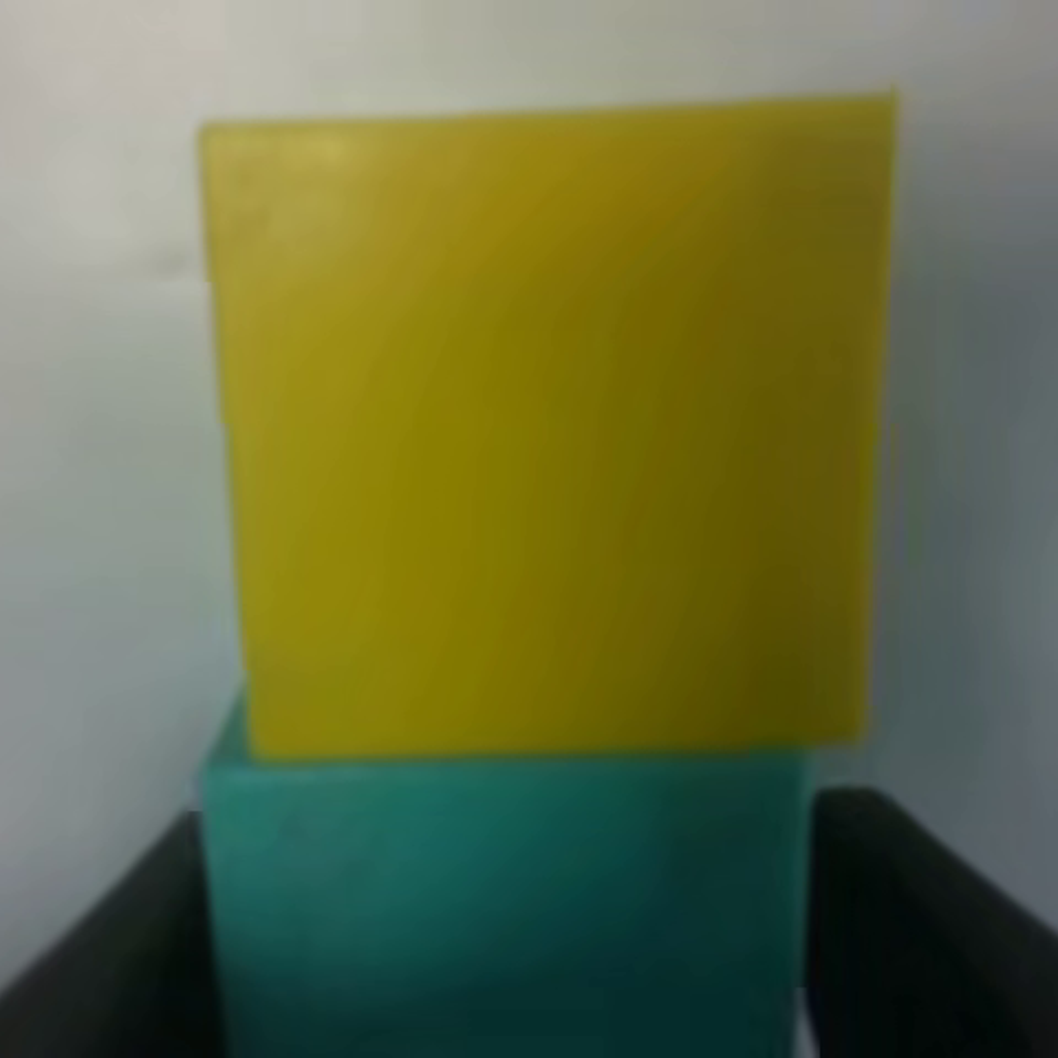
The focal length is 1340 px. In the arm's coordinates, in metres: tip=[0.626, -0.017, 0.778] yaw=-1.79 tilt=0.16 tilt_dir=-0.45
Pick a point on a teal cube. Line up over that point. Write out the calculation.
Teal cube: pixel (446, 909)
Spot straight below the gripper: (499, 865)
Offset right in the picture: about -0.006 m
Offset up in the picture: about 0.009 m (measured in the arm's xy plane; from this camera angle, the point appears below the landing spot)
Picture right, in the arm's axes = (cos(yaw), sin(yaw)) = (cos(-1.79), sin(-1.79)) = (-0.217, -0.976)
Picture up, in the arm's axes = (-sin(yaw), cos(yaw)) = (0.976, -0.217)
Move = offset right * picture right + offset up * picture up = -0.006 * (-0.217, -0.976) + 0.009 * (0.976, -0.217) = (0.010, 0.004) m
Target = tip + move = (0.626, -0.017) + (0.010, 0.004) = (0.636, -0.013) m
Length of the move = sqrt(0.010^2 + 0.004^2) = 0.011 m
Lined up before the move (within 0.02 m)? 0.011 < 0.02, so yes
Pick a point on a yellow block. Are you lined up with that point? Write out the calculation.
Yellow block: pixel (552, 362)
Spot straight below the gripper: (499, 865)
Offset right in the picture: about 0.000 m
Offset up in the picture: about 0.048 m
Picture right, in the arm's axes = (cos(yaw), sin(yaw)) = (cos(-1.79), sin(-1.79)) = (-0.217, -0.976)
Picture up, in the arm's axes = (-sin(yaw), cos(yaw)) = (0.976, -0.217)
Move = offset right * picture right + offset up * picture up = 0.000 * (-0.217, -0.976) + 0.048 * (0.976, -0.217) = (0.047, -0.010) m
Target = tip + move = (0.626, -0.017) + (0.047, -0.010) = (0.673, -0.027) m
Length of the move = sqrt(0.047^2 + (-0.010)^2) = 0.048 m
Lined up (within 0.02 m)? 0.048 >= 0.02, so no
